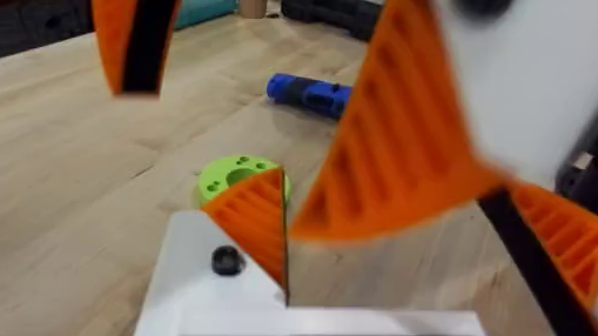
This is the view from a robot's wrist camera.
[request] Compare the depth of pixel [463, 241] and pixel [44, 12]; which is closer to the camera?
[reply] It looks like pixel [463, 241] is nearer.
[request] Need the closer of pixel [483, 253] and pixel [160, 129] to the camera.
[reply] Should be pixel [483, 253].
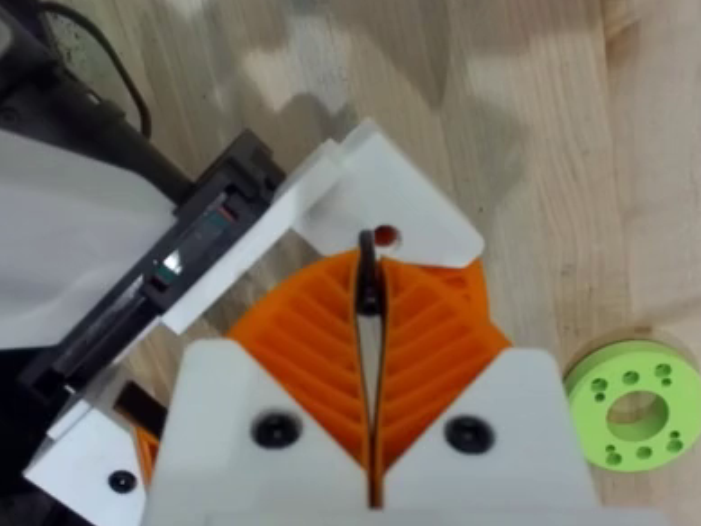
[request] Compare the depth of pixel [518, 76] and pixel [249, 325]; which is closer to the camera?
[reply] It looks like pixel [249, 325] is nearer.
[request] Need the closer of pixel [298, 213] and pixel [193, 415] to the camera.
[reply] Should be pixel [193, 415].
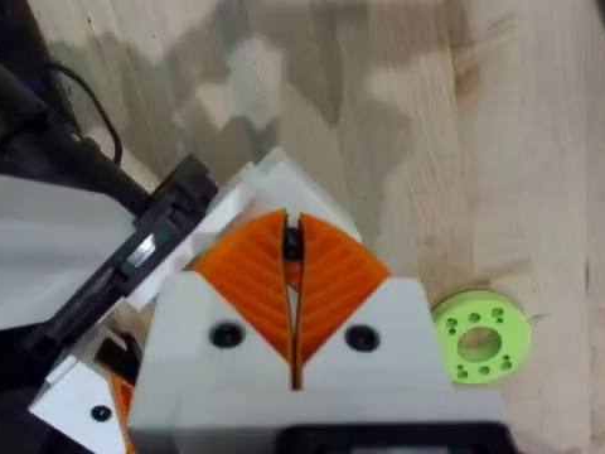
[request] Compare the depth of pixel [470, 257] and pixel [136, 46]; which is closer to the camera?
[reply] It looks like pixel [136, 46] is nearer.
[request] Need the closer of pixel [482, 435] and pixel [339, 294] to the camera.
[reply] Should be pixel [482, 435].
